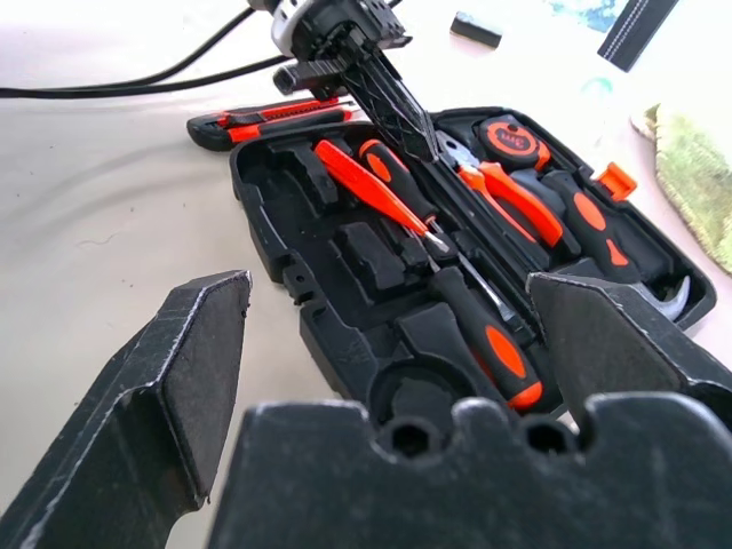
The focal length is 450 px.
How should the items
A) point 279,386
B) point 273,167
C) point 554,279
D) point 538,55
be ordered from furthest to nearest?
point 538,55 → point 273,167 → point 279,386 → point 554,279

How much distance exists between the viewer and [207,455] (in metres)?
0.071

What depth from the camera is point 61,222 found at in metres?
0.267

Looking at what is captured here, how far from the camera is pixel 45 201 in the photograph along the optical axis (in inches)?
10.78

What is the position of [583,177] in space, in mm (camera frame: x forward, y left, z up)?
(370, -184, 80)

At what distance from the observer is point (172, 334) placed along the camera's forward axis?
6.7 cm

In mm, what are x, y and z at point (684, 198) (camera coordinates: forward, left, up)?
(435, -316, 74)

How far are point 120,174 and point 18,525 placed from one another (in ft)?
0.978

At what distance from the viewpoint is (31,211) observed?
0.267 m

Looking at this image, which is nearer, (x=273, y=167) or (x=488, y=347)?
(x=488, y=347)

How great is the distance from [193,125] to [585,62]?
0.483 m

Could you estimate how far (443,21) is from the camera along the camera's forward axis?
0.608 m

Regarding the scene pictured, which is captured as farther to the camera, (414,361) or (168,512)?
(414,361)

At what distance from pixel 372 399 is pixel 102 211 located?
205mm

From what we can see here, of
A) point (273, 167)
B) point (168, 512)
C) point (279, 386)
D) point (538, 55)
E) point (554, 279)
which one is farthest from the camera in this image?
point (538, 55)

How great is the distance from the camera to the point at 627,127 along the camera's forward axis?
51.3cm

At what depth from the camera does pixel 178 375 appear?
0.063 m

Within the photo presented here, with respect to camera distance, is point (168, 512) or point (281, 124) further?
point (281, 124)

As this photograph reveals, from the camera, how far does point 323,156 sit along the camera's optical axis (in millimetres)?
311

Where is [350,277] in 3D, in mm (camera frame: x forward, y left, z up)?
(275, 7, -2)

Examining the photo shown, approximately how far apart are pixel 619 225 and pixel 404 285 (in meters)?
0.200

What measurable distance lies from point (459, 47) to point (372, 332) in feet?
1.481
